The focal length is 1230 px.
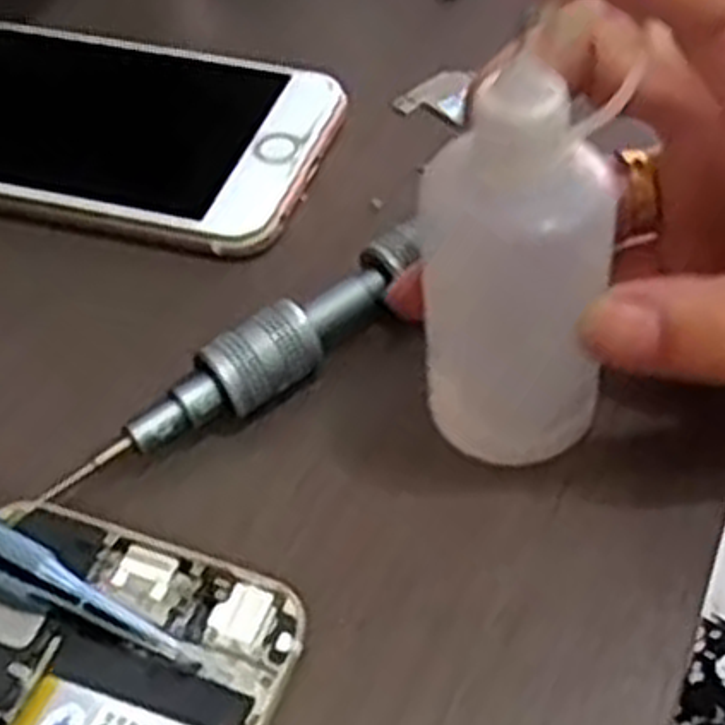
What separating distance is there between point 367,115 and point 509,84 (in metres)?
0.14

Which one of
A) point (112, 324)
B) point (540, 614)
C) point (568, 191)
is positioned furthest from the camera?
point (112, 324)

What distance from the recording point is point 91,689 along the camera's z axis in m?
0.23

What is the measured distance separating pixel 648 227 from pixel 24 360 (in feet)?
0.48

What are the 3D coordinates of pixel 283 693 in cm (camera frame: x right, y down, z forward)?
(-1.4, 6.0, 22.6)

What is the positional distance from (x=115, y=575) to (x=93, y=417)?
0.05 metres

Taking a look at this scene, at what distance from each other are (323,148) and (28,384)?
9.6 centimetres

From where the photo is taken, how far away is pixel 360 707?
225 mm

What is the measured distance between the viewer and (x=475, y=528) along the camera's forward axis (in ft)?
0.81

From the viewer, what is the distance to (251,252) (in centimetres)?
30.3

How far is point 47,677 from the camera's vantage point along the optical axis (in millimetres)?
228

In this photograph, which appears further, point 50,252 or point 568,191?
point 50,252

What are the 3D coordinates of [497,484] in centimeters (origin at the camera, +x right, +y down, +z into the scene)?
(2.8, 2.5, 25.4)

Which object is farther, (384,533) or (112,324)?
(112,324)

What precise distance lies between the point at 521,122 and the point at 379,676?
10.4 cm

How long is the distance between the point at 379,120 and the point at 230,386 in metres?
0.11

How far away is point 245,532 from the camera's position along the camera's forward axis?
252mm

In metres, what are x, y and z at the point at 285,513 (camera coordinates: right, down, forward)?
(-0.016, 0.031, 0.255)

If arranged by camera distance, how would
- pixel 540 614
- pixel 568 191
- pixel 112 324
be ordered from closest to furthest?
pixel 568 191 → pixel 540 614 → pixel 112 324

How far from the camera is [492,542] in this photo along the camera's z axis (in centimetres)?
24.6

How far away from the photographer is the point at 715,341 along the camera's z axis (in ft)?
0.70

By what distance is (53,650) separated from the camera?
232mm

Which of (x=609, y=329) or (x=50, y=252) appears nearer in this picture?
(x=609, y=329)
